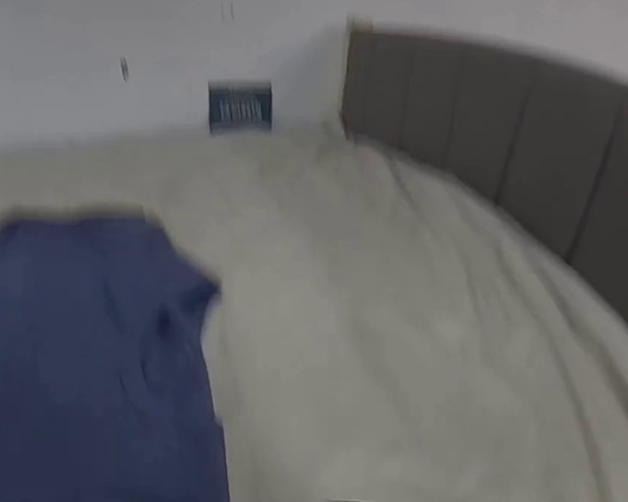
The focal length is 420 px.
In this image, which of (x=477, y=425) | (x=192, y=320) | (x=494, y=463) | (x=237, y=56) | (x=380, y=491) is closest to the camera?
(x=380, y=491)

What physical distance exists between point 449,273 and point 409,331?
0.129m

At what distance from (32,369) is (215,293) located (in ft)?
0.626

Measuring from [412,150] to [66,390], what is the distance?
30.24 inches

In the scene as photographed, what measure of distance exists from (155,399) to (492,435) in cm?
28.2

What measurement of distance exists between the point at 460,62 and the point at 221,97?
0.666 m

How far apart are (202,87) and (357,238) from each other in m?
0.759

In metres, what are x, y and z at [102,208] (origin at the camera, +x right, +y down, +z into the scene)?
(-0.302, -0.070, 0.558)

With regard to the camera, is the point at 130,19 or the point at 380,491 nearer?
the point at 380,491

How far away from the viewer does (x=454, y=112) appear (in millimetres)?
722

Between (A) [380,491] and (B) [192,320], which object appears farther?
(B) [192,320]

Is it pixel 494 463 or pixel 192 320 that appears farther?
pixel 192 320

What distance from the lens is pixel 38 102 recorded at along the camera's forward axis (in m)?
0.905

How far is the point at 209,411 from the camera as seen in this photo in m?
0.292

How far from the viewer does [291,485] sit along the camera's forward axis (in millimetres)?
255

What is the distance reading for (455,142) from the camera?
0.728m

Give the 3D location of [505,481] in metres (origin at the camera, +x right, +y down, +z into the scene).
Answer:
(0.163, 0.167, 0.282)

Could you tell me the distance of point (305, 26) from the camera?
43.72 inches

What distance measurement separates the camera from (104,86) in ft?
3.174

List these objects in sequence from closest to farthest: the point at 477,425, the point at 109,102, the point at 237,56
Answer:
the point at 477,425 → the point at 109,102 → the point at 237,56

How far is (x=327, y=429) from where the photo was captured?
0.987ft

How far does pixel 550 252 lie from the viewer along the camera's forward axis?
1.782 ft

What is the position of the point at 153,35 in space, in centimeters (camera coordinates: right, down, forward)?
(-37.4, -58.0, 96.3)
